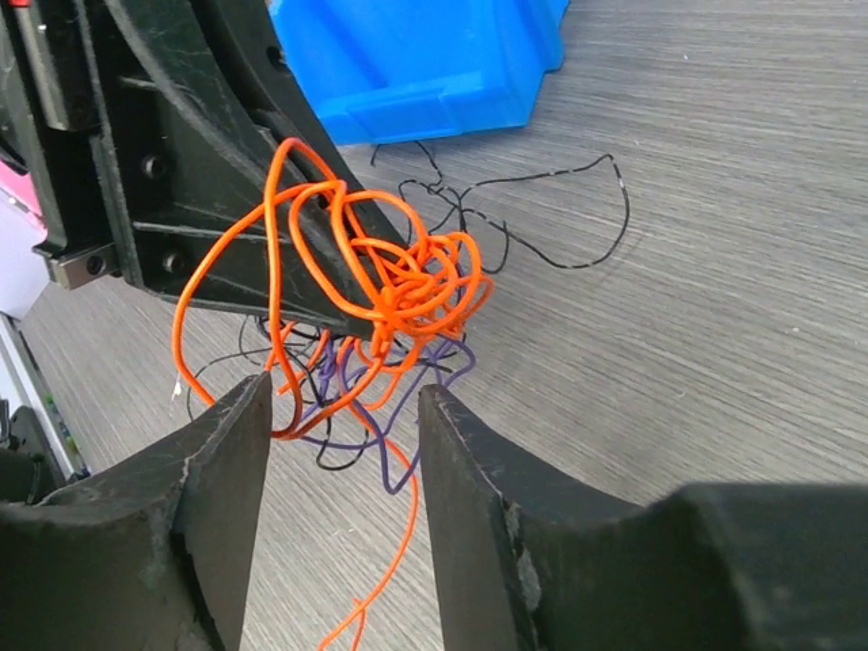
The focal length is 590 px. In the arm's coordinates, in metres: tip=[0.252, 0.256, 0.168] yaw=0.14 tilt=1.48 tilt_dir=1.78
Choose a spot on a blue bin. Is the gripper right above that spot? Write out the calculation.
Blue bin: at (441, 54)
Where the gripper would land: (541, 524)
Gap right in the image ≈ -0.010 m
Gap up in the image ≈ 0.336 m
Image right, in the arm's axes = (cos(yaw), sin(yaw)) = (cos(0.14), sin(0.14)) = (0.990, 0.140)
Image up, in the arm's axes = (-sin(yaw), cos(yaw)) = (-0.140, 0.990)
Move = gap right × image right + gap up × image up = -0.010 × (0.990, 0.140) + 0.336 × (-0.140, 0.990) = (-0.057, 0.331) m
Goal = tip + move = (0.252, 0.256) + (-0.057, 0.331) = (0.195, 0.587) m
Length of the move = √((-0.057)² + 0.331²) = 0.336 m
Lined up (within 0.02 m)? 0.336 ≥ 0.02, so no
